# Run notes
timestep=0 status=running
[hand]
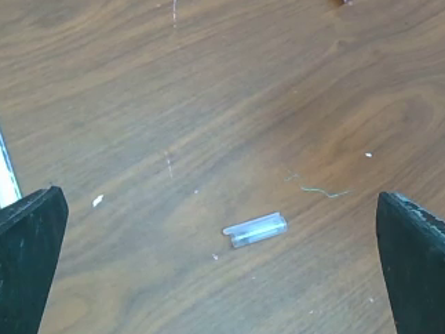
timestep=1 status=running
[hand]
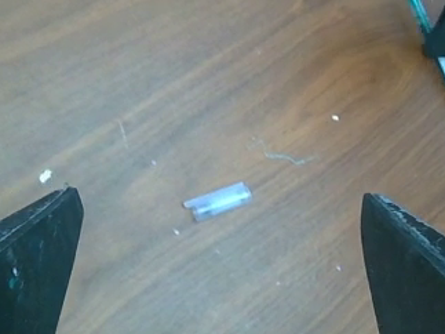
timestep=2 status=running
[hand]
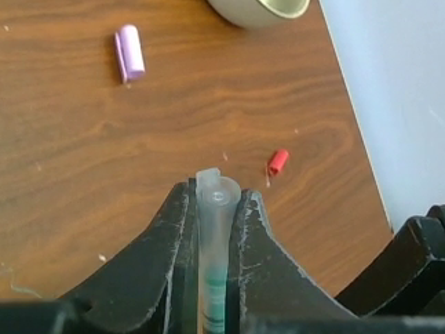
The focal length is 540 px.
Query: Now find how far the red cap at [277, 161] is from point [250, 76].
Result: Roughly 3.7 inches.
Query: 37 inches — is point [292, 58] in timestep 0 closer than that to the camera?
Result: Yes.
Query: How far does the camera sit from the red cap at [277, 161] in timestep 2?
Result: Roughly 22.0 inches.
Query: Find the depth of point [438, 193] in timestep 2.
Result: Roughly 28.9 inches.
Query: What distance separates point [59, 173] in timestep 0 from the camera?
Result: Roughly 14.2 inches.
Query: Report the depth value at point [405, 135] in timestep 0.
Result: Roughly 17.5 inches.
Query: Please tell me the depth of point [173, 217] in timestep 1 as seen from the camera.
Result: Roughly 14.0 inches.
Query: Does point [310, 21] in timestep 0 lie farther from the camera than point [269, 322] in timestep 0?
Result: Yes.
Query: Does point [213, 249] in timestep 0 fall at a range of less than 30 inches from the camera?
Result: Yes.
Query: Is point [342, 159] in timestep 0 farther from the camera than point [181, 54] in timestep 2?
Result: No.
